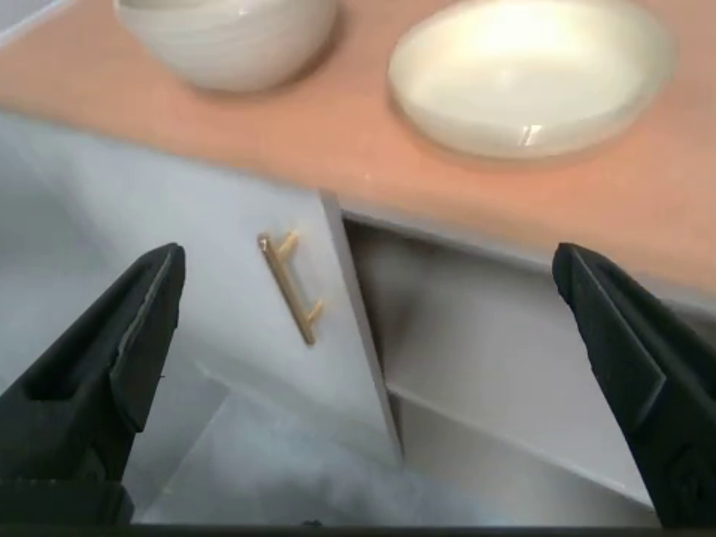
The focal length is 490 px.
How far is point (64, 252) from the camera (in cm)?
66.3
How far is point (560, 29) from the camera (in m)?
0.304
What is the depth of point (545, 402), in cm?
54.5
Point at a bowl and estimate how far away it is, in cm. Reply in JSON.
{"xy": [525, 76], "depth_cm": 30.5}
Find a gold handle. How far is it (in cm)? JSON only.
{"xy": [276, 254], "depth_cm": 39.0}
